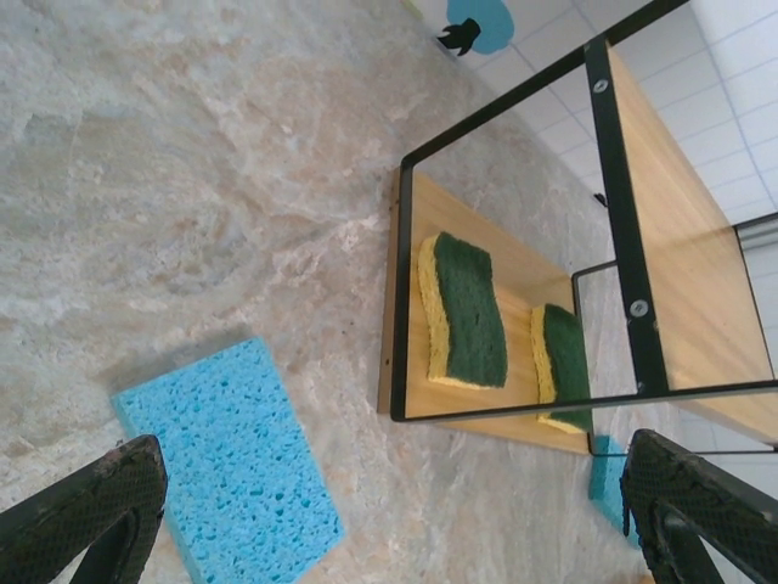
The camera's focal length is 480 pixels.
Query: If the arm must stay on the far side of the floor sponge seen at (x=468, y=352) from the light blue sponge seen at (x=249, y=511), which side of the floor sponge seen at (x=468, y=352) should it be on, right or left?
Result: Right
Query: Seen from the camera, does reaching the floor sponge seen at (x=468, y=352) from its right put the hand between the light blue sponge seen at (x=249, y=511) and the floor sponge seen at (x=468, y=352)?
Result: No
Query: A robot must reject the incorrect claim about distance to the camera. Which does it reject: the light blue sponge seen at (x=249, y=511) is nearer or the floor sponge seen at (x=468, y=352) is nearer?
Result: The floor sponge is nearer
